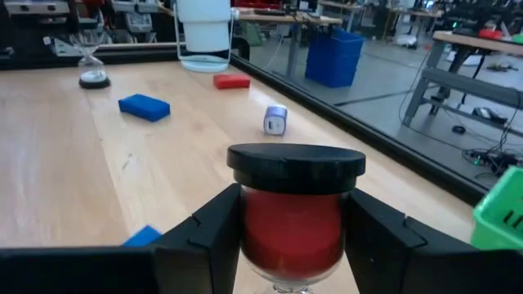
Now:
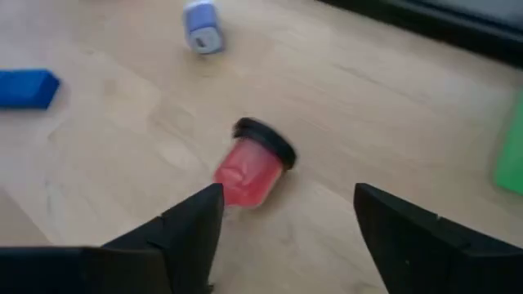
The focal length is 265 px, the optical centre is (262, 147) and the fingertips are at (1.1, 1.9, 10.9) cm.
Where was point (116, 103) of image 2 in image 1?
[199, 135]
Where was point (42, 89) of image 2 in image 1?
[160, 111]
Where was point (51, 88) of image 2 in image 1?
[164, 113]
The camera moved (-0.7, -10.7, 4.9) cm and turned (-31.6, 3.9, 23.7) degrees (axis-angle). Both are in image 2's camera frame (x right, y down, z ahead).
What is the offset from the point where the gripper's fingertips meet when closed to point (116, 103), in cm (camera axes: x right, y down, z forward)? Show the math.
Same point in image 1: (199, 135)
Lens distortion: small
With the camera's turn undone = (199, 135) rotated by (31.6, -3.9, -23.7) degrees = (134, 10)
Parallax in y = 10 - 103 = -93 px
Pixels from centre = 10 - 147 = -137 px
Depth = (focal length · move down - pixels from centre · move ahead) / parallax = (265 · (-10.7) - (-137) · 4.9) / (-93) = (-2835.5 - (-671.3)) / (-93) = -2164.2 / (-93) = 23.3 cm
Right of the camera ≈ -13.0 cm
Down from the camera ≈ -3.9 cm
Offset = (right, down, depth) - fingertips = (-13.0, -3.9, 23.3) - (1.1, 1.9, 10.9) = (-14.1, -5.8, 12.4) cm
Between the fingers? no
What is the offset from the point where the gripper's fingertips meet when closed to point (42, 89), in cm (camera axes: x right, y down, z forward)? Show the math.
Same point in image 1: (160, 111)
Lens distortion: small
With the camera's turn undone = (160, 111) rotated by (31.6, -3.9, -23.7) degrees = (72, -1)
Parallax in y = -1 - 89 = -90 px
Pixels from centre = -1 - 147 = -148 px
Depth = (focal length · move down - pixels from centre · move ahead) / parallax = (265 · (-10.7) - (-148) · 4.9) / (-90) = (-2835.5 - (-725.2)) / (-90) = -2110.3 / (-90) = 23.4 cm
Right of the camera ≈ -19.7 cm
Down from the camera ≈ -5.3 cm
Offset = (right, down, depth) - fingertips = (-19.7, -5.3, 23.4) - (1.1, 1.9, 10.9) = (-20.8, -7.2, 12.5) cm
Between the fingers? no
